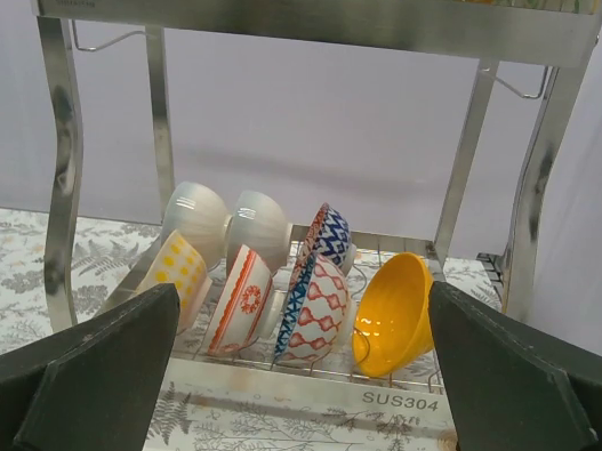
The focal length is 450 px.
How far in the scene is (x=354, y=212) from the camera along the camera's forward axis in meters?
0.75

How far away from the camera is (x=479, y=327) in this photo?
10.4cm

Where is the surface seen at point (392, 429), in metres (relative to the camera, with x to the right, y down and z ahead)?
(0.089, 0.199, 0.429)

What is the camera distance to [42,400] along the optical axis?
74 mm

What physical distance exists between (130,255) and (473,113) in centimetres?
50.8

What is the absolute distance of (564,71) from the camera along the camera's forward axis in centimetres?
29.0

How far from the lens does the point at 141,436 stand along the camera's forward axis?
0.381 ft

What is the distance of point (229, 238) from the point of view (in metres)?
0.50

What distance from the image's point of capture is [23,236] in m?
0.69

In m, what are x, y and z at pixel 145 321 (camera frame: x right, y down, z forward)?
(-0.042, 0.026, 0.120)

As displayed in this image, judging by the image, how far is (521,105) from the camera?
2.063 ft

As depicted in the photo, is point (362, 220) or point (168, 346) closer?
point (168, 346)

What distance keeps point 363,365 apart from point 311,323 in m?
0.09

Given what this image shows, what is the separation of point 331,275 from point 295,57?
0.37 metres

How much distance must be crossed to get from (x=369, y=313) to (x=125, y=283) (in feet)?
0.89

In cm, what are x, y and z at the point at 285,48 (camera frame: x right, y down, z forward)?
(-2.3, -25.1, 64.0)

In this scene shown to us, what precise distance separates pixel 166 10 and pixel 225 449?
0.35 meters

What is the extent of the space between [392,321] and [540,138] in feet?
0.74

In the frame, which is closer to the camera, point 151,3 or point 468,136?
point 151,3

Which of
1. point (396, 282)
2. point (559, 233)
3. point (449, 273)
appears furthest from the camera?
point (449, 273)

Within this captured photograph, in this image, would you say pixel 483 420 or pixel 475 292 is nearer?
pixel 483 420

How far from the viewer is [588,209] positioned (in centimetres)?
50.9

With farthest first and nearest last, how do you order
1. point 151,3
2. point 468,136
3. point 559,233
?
point 559,233 > point 468,136 > point 151,3
